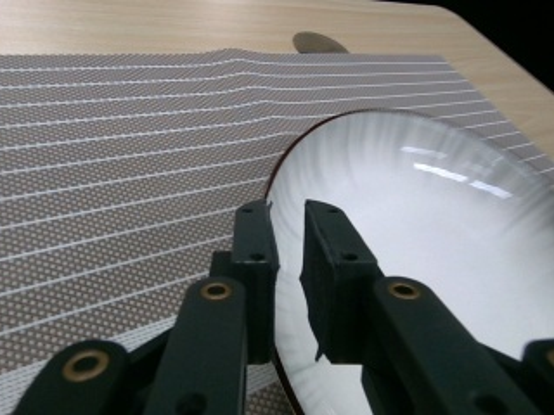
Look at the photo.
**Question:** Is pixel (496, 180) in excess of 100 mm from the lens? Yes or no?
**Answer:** Yes

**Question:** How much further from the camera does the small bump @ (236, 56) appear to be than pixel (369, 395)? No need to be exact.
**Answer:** 175 mm

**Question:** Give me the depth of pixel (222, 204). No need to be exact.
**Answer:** 172 mm

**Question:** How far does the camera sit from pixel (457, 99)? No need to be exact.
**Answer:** 313 mm

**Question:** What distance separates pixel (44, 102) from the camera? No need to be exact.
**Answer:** 172 mm

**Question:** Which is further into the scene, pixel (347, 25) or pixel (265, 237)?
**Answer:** Pixel (347, 25)

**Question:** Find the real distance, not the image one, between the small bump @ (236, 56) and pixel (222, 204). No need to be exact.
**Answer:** 125 mm

